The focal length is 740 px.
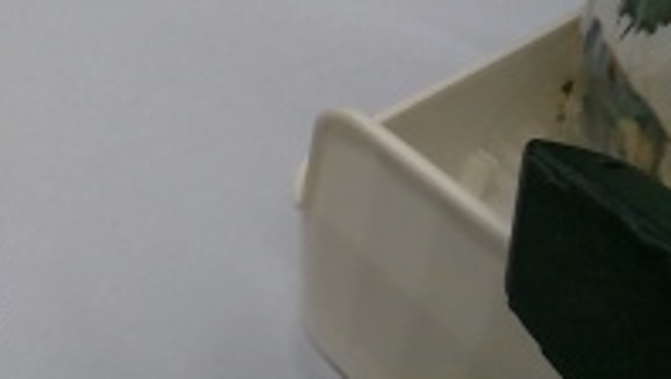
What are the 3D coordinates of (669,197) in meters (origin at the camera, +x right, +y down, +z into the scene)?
(0.035, 0.001, 0.088)

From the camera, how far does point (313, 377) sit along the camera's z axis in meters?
0.205

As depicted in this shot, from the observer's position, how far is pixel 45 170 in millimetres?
246

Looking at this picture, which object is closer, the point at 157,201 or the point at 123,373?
the point at 123,373

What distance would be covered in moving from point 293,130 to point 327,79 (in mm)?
34

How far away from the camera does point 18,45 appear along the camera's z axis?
0.294 m

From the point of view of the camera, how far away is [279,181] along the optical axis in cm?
25.6

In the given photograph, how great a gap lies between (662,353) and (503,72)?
0.161 metres

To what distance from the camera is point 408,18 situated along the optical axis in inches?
13.26

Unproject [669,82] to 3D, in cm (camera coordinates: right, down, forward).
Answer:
(6.9, -2.3, 17.0)

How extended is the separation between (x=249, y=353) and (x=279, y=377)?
0.011 metres

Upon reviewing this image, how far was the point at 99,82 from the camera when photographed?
0.928 ft

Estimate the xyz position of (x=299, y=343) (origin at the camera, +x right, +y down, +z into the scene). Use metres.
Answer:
(-0.011, 0.043, 0.212)

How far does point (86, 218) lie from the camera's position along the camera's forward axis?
23.3 cm

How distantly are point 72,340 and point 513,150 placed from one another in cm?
15.3

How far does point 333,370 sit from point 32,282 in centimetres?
9.3

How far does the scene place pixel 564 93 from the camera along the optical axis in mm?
264

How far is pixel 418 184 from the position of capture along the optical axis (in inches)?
5.44

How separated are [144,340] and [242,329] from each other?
0.092ft

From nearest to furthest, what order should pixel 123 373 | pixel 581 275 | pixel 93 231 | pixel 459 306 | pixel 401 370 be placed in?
pixel 581 275 → pixel 459 306 → pixel 401 370 → pixel 123 373 → pixel 93 231

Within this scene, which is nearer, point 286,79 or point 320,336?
point 320,336

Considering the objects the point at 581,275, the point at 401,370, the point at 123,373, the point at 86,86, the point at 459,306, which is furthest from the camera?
the point at 86,86

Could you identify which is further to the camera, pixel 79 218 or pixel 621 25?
pixel 79 218
